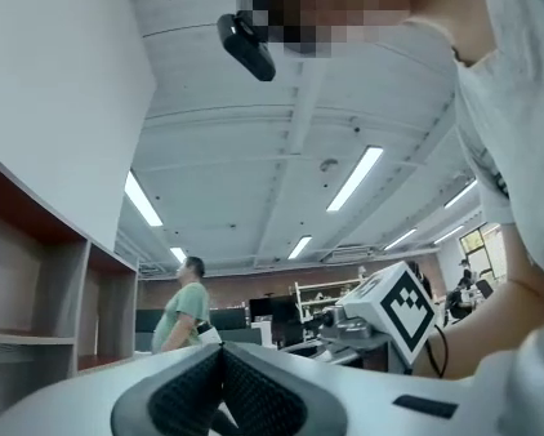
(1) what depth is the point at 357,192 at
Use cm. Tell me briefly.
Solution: The point at 357,192 lies at roughly 345.3 centimeters from the camera.
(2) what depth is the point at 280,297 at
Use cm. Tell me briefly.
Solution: The point at 280,297 lies at roughly 472.8 centimeters from the camera.
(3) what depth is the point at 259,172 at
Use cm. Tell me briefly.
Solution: The point at 259,172 lies at roughly 259.0 centimeters from the camera.
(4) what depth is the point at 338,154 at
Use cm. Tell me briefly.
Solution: The point at 338,154 lies at roughly 256.4 centimeters from the camera.
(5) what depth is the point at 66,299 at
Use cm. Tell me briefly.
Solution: The point at 66,299 lies at roughly 20.9 centimeters from the camera.
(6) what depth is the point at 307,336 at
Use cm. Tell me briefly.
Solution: The point at 307,336 lies at roughly 411.7 centimeters from the camera.
